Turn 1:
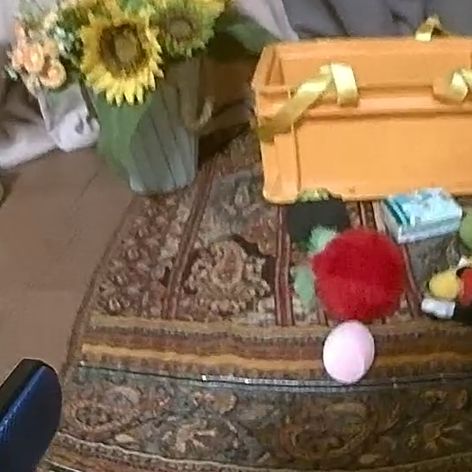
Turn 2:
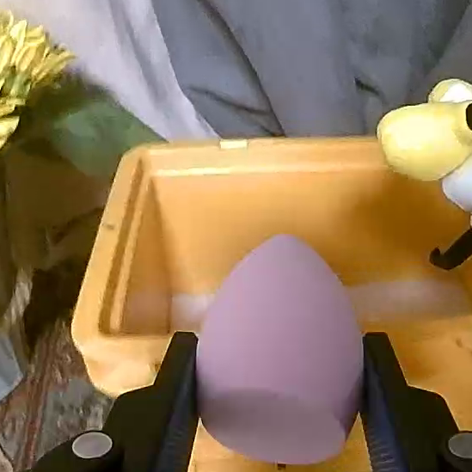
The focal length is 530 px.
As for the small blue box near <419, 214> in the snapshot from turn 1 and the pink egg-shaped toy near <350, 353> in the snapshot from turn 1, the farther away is the small blue box.
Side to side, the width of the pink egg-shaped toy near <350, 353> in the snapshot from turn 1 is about 3.8 centimetres.
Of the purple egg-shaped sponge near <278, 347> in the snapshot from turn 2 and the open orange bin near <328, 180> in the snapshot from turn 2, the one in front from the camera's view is the purple egg-shaped sponge.
